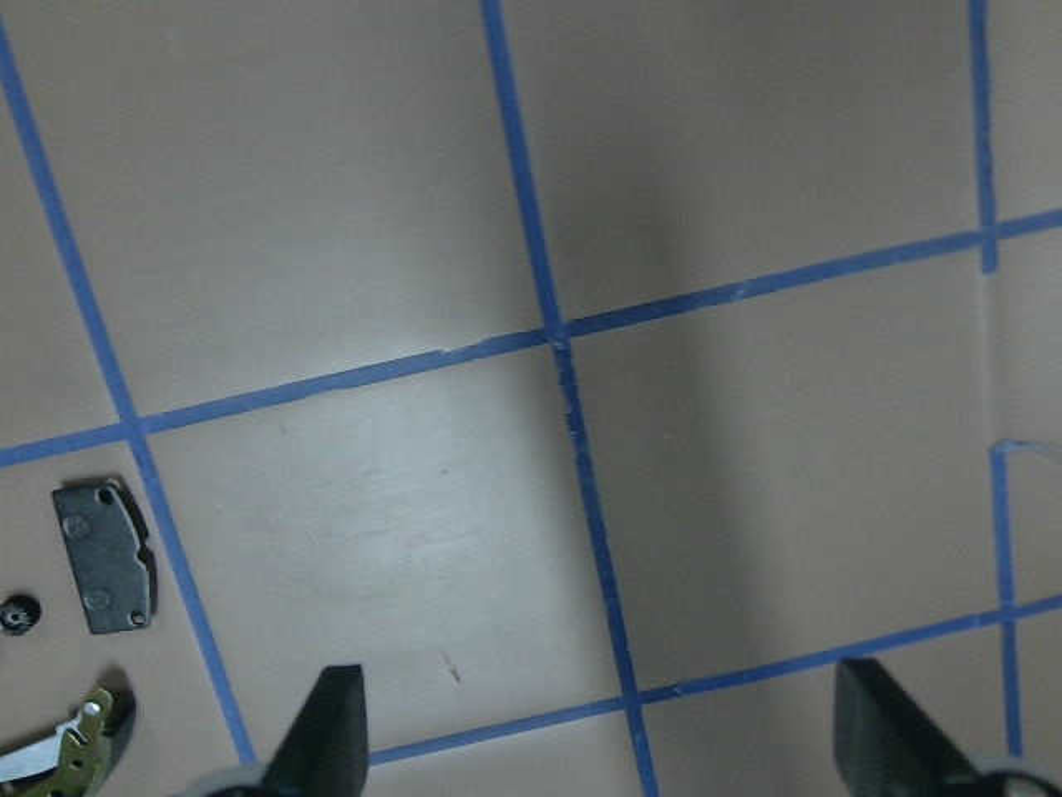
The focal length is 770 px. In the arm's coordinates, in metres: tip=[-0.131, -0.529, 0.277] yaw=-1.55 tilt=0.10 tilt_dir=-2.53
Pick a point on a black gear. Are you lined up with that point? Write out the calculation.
Black gear: at (20, 613)
Going straight down, the gripper lands at: (533, 408)
Offset right in the picture ≈ -0.298 m
Offset up in the picture ≈ -0.110 m
Picture right, in the arm's axes = (cos(yaw), sin(yaw)) = (cos(-1.55), sin(-1.55)) = (0.021, -1.000)
Picture up, in the arm's axes = (-sin(yaw), cos(yaw)) = (1.000, 0.021)
Move = offset right × picture right + offset up × picture up = -0.298 × (0.021, -1.000) + (-0.110) × (1.000, 0.021) = (-0.116, 0.296) m
New position = tip + move = (-0.131, -0.529) + (-0.116, 0.296) = (-0.247, -0.233) m
Length of the move = √((-0.116)² + 0.296²) = 0.318 m
Lined up (within 0.02 m)? 0.318 ≥ 0.02, so no
